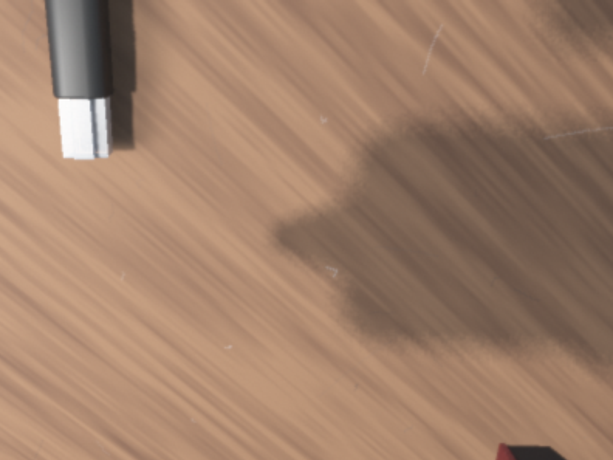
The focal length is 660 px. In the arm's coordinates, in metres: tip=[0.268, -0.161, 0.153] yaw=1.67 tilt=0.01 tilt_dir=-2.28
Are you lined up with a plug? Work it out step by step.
Plug: at (81, 75)
Going straight down, the gripper lands at: (238, 236)
Error right in the image ≈ -0.039 m
Error up in the image ≈ 0.044 m
Image right, in the arm's axes = (cos(yaw), sin(yaw)) = (cos(1.67), sin(1.67)) = (-0.099, 0.995)
Image up, in the arm's axes = (-sin(yaw), cos(yaw)) = (-0.995, -0.099)
Move = error right × image right + error up × image up = -0.039 × (-0.099, 0.995) + 0.044 × (-0.995, -0.099) = (-0.040, -0.043) m
Target = tip + move = (0.268, -0.161) + (-0.040, -0.043) = (0.228, -0.204) m
Length of the move = √((-0.040)² + (-0.043)²) = 0.059 m
Lined up (within 0.02 m)? 0.059 ≥ 0.02, so no
